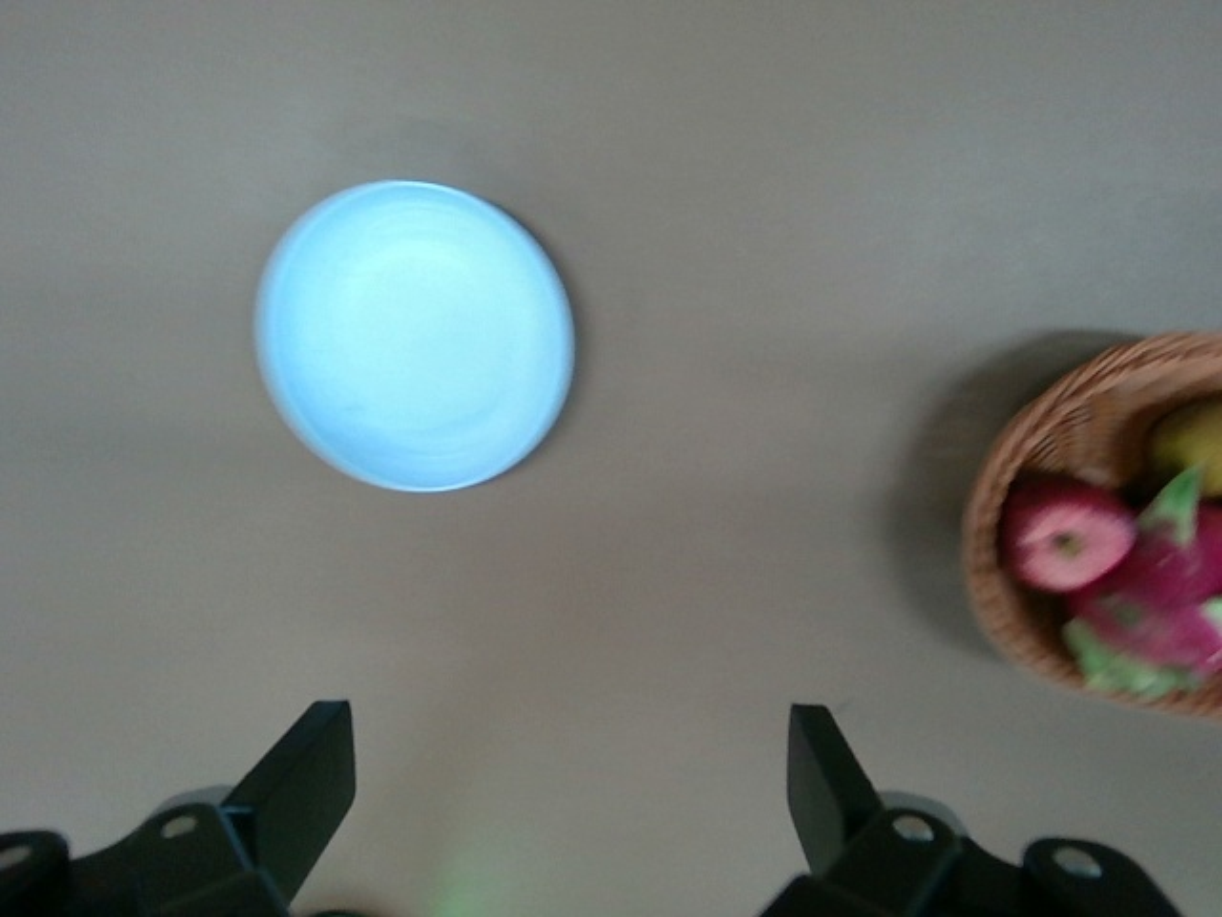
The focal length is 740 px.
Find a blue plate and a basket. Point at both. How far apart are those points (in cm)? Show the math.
Blue plate: pixel (413, 325), depth ≈ 49.3 cm
Basket: pixel (1083, 428), depth ≈ 49.4 cm
Offset across the image ≈ 45.5 cm
Depth offset = 49.4 - 49.3 = 0.1 cm
Total distance = √(offset across the image² + depth offset²) = √(45.5² + 0.1²) = 45.5 cm
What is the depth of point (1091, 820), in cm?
59.0
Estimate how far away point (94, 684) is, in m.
0.58
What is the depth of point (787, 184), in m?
0.47
